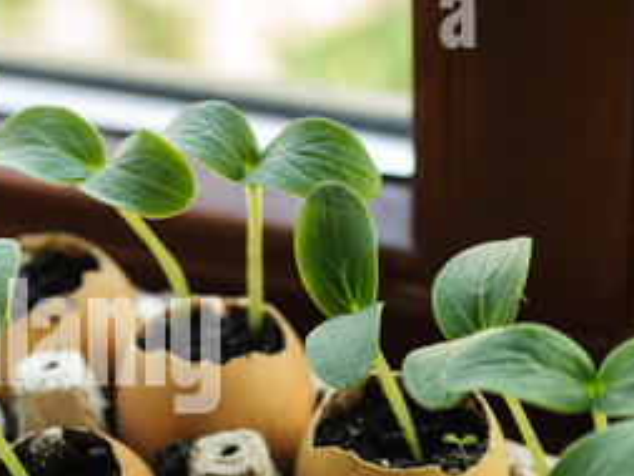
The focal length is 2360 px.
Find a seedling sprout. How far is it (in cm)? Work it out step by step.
Pixel: (347, 296)
Edges: (319, 184), (414, 459)
Span in pixels = √((414 - 319)² + (459 - 184)²) = 291 px
Real span ≈ 5.7 cm
Depth = focal length × real span / span in pixels = 2360 × 5.7 / 291 = 46.2 cm
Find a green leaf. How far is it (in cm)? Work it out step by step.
Pixel: (514, 369)
Edges: (419, 364), (595, 372)
Span in pixels = √((595 - 419)² + (372 - 364)²) = 176 px
Real span ≈ 3.1 cm
Depth = focal length × real span / span in pixels = 2360 × 3.1 / 176 = 41.6 cm
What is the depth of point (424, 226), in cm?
59.0
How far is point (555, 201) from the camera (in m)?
0.56
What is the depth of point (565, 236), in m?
0.57
